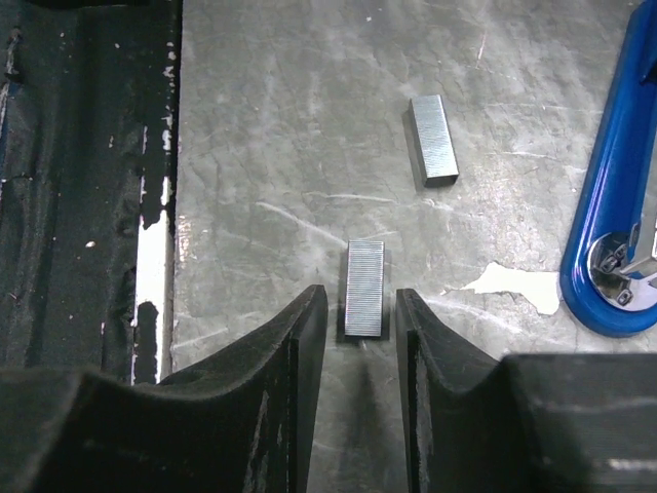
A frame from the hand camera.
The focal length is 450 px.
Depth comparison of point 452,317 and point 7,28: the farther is point 7,28.
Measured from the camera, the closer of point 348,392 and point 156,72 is point 348,392.
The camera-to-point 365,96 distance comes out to seven inches.
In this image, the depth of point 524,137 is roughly seven inches.
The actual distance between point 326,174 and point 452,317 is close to three inches.
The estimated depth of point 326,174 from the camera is seven inches.
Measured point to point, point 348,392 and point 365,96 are five inches apart.
